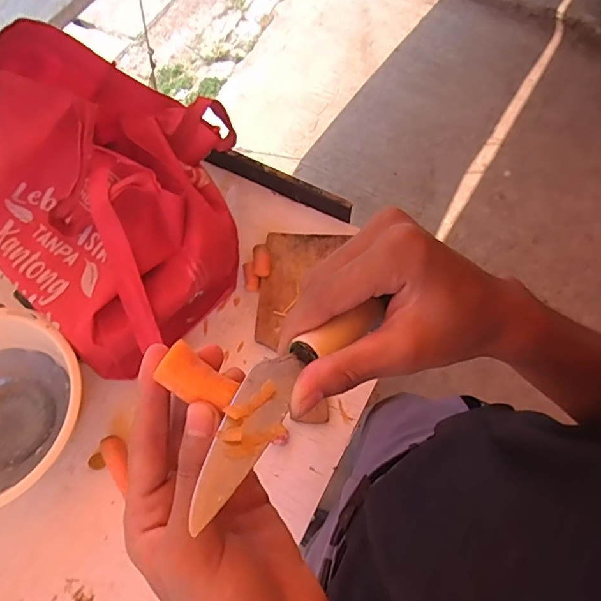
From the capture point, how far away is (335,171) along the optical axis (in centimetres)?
179.5

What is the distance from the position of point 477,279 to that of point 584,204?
189.8cm

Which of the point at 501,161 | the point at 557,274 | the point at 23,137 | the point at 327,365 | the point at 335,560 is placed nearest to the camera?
the point at 327,365

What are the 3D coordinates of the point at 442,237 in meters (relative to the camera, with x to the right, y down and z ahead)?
(0.492, -0.220, 1.682)

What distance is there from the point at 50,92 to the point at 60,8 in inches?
26.27

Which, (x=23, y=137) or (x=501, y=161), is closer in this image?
(x=23, y=137)

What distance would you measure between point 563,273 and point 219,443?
171.6cm

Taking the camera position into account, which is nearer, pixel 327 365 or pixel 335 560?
pixel 327 365

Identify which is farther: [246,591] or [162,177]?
[162,177]

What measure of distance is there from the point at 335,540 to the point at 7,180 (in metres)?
0.577

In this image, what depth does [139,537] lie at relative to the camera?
20.7cm

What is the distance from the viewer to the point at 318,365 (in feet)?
0.713

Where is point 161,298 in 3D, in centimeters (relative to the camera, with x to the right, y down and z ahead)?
(-17.6, -0.3, 60.7)

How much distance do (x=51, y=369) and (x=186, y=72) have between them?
1.827 meters

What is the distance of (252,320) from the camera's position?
0.724 m

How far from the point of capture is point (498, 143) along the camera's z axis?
1922 mm

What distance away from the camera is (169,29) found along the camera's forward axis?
2383 mm

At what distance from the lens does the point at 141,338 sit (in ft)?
1.979

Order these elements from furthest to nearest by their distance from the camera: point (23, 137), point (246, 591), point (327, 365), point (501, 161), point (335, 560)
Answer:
point (501, 161) → point (23, 137) → point (335, 560) → point (327, 365) → point (246, 591)

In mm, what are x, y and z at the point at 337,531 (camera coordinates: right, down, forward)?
(34, 212, 443)

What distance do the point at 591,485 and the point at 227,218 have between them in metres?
0.526

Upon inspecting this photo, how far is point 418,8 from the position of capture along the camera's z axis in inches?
85.36

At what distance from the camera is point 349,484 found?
543 millimetres
